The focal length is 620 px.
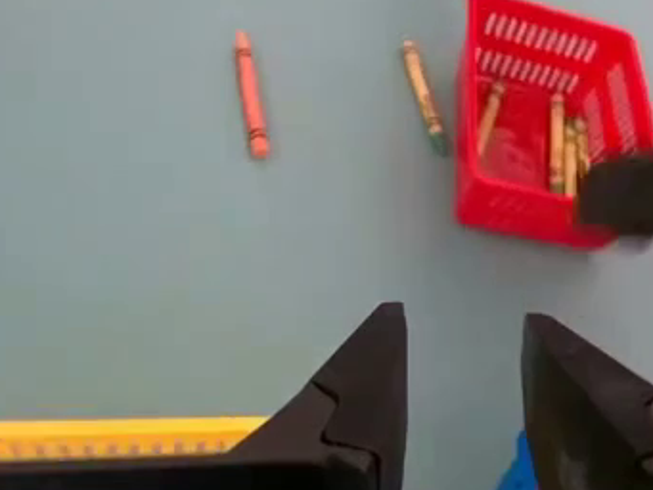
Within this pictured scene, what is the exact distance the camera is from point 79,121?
0.333 metres

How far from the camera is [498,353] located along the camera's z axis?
1.002 ft

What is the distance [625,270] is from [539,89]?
140 mm

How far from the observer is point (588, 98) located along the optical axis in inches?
15.60

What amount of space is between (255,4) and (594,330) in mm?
287

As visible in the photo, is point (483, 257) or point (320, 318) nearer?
point (320, 318)

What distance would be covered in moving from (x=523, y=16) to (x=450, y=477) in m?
0.274

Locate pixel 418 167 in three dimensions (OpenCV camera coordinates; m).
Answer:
(0.055, -0.045, 0.359)

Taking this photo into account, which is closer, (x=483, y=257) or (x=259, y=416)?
(x=259, y=416)

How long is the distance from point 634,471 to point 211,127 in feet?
1.027

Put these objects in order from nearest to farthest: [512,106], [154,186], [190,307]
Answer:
[190,307] → [154,186] → [512,106]

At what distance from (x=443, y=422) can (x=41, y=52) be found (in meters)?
0.283

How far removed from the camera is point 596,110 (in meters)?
0.384

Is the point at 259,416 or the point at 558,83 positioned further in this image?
the point at 558,83

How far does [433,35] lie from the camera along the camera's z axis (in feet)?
1.389

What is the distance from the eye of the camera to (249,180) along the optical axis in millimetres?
334

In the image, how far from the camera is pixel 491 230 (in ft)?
1.131

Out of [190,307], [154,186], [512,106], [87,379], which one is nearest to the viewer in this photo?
[87,379]

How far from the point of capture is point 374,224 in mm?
333

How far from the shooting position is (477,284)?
1.065ft

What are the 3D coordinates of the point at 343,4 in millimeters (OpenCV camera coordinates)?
(13, -163, 421)

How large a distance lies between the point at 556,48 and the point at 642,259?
0.477 ft

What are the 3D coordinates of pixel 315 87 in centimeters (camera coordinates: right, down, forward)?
(-0.5, -9.5, 37.6)
